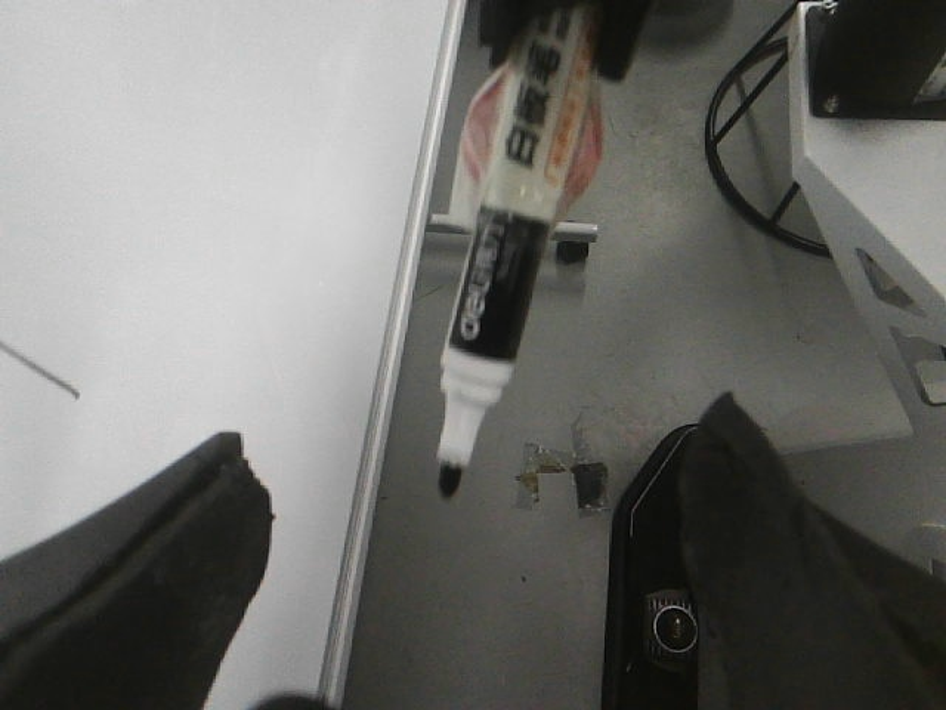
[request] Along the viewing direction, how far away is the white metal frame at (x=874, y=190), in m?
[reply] It's roughly 0.423 m from the lens.
